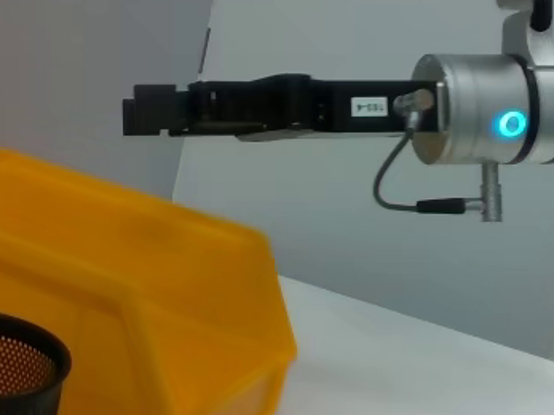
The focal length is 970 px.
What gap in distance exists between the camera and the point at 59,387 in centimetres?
35.5

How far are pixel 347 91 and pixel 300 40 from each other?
483 mm

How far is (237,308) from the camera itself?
0.55 metres

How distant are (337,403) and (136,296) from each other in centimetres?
26.4

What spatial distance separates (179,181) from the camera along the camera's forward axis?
37.32 inches

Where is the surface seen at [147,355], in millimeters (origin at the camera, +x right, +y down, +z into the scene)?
(-55, 63, 423)

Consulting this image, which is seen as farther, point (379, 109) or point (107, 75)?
point (107, 75)

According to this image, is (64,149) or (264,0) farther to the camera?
(264,0)

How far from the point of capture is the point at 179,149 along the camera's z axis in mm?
935

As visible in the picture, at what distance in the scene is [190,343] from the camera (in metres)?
0.56

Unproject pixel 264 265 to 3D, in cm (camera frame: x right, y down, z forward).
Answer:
(-0.7, 3.2, 53.8)

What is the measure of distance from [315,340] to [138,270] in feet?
0.74

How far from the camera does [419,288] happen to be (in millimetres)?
935

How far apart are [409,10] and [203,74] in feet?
0.67

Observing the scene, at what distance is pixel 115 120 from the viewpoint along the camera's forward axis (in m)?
0.80

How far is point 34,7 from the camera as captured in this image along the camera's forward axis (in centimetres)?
64.4

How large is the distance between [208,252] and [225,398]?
0.10 meters

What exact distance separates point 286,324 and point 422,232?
0.41 metres

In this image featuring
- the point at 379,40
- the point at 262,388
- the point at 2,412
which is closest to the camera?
the point at 2,412

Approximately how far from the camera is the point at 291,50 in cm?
91.2

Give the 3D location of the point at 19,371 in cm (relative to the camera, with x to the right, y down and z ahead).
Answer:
(-10.2, 6.5, 39.5)

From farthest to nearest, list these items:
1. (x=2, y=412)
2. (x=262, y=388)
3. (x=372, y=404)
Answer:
1. (x=372, y=404)
2. (x=262, y=388)
3. (x=2, y=412)

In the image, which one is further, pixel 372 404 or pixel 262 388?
pixel 372 404
